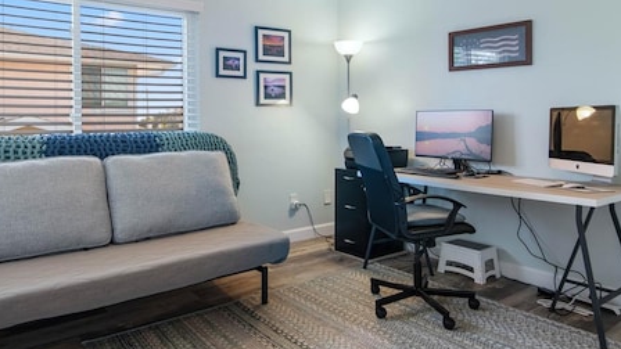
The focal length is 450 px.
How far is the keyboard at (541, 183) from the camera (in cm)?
259.6
